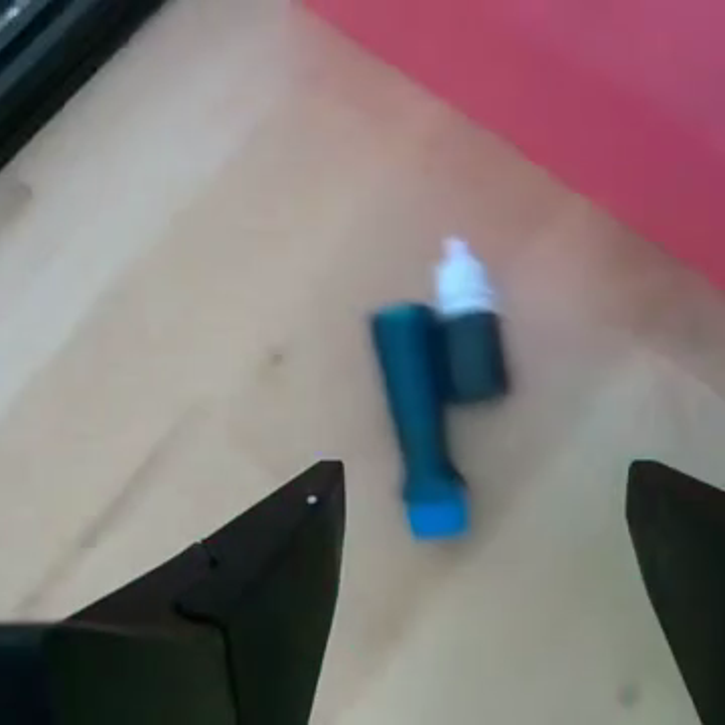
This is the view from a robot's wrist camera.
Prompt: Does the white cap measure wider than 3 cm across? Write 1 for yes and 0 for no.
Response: 0

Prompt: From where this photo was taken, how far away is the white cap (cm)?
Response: 18.9 cm

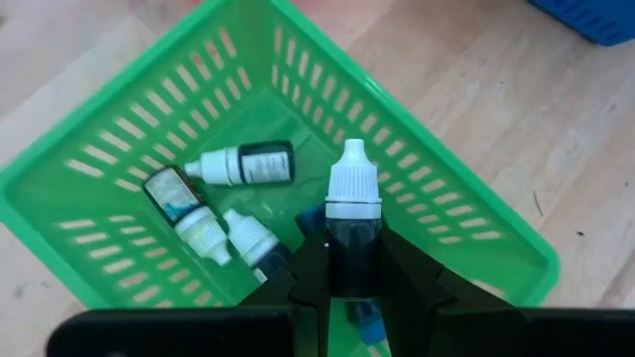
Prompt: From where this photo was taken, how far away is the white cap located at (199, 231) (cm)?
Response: 13.6 cm

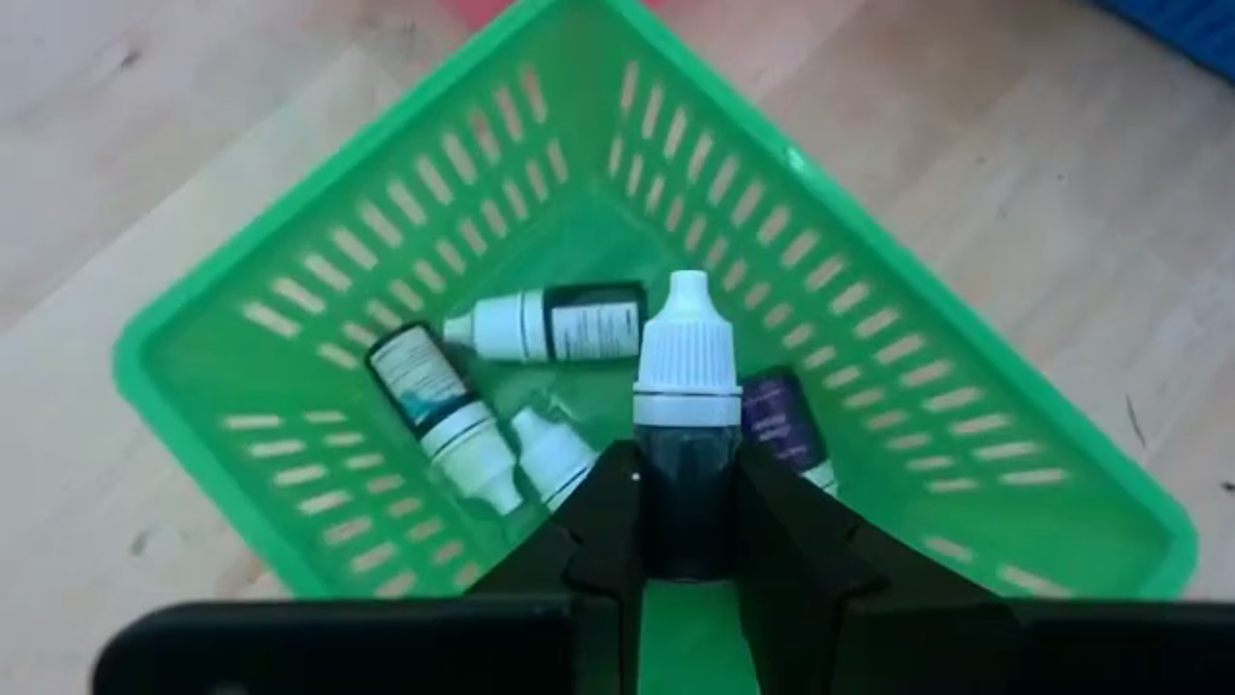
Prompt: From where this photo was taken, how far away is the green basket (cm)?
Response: 15.9 cm

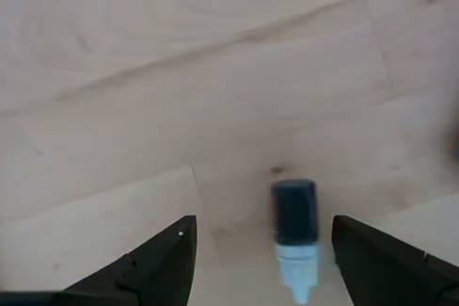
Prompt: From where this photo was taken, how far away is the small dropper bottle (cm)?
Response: 11.9 cm

